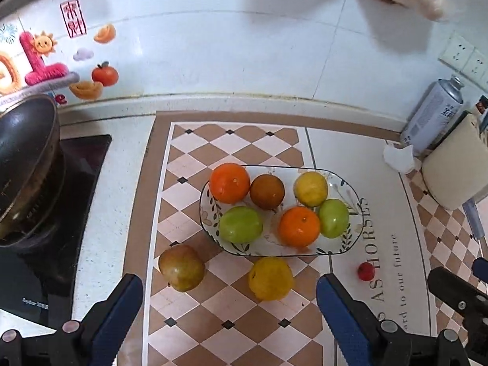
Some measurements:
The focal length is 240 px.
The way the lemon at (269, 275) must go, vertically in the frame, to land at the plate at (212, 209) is up.
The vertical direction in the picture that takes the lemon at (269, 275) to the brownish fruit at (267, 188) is up.
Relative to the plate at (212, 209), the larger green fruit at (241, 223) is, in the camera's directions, 4.3 cm to the right, 1.9 cm down and 5.7 cm back.
